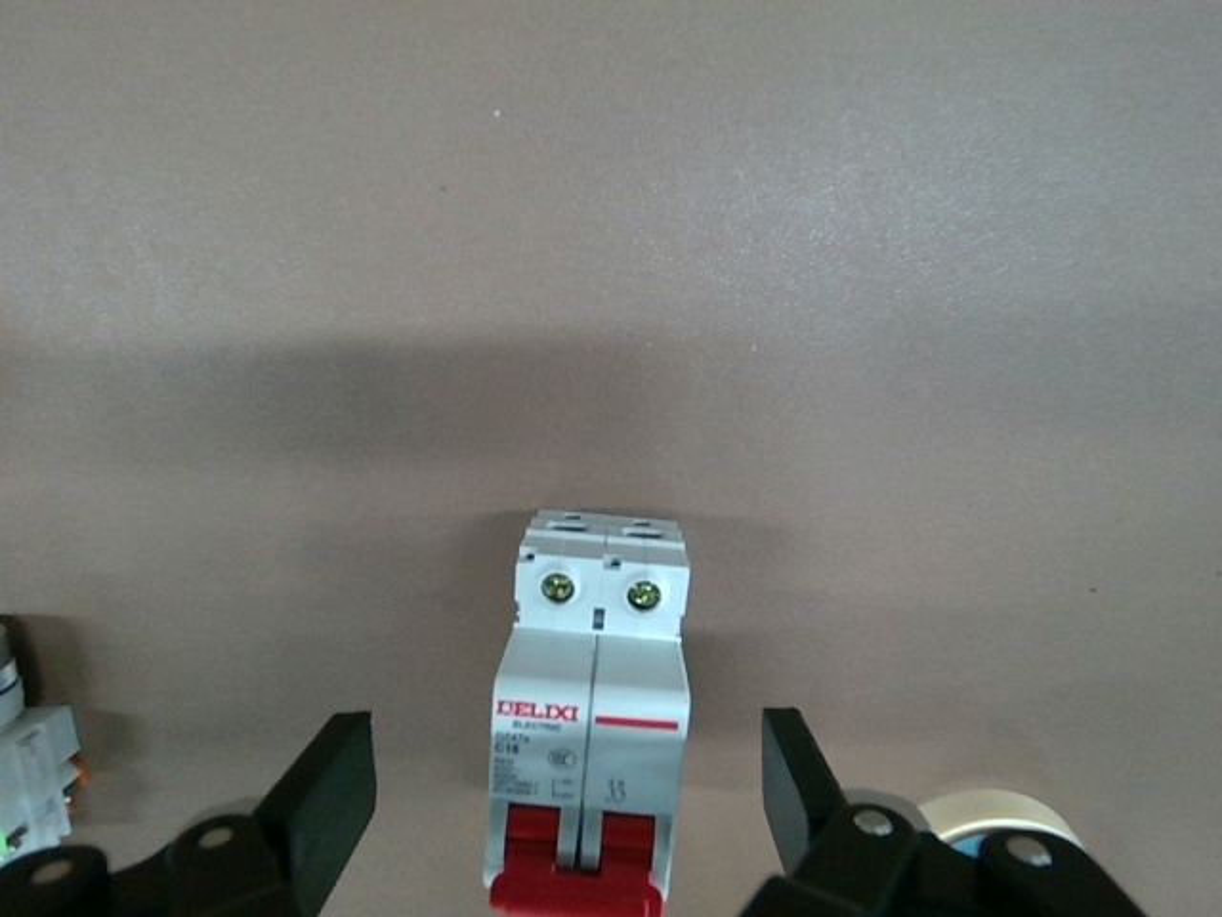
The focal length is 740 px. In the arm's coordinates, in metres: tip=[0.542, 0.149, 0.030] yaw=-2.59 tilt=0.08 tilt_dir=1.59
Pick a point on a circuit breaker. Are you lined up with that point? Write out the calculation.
Circuit breaker: pixel (592, 725)
Going straight down, the gripper lands at: (566, 730)
Error right in the image: about 0.008 m
Error up in the image: about 0.014 m
Image right, in the arm's axes = (cos(yaw), sin(yaw)) = (cos(-2.59), sin(-2.59)) = (-0.852, -0.524)
Image up, in the arm's axes = (-sin(yaw), cos(yaw)) = (0.524, -0.852)
Move = error right * image right + error up * image up = 0.008 * (-0.852, -0.524) + 0.014 * (0.524, -0.852) = (0.001, -0.016) m
New position = tip + move = (0.542, 0.149) + (0.001, -0.016) = (0.543, 0.133) m
Length of the move = sqrt(0.001^2 + (-0.016)^2) = 0.016 m
Lined up (within 0.02 m)? 0.016 < 0.02, so yes
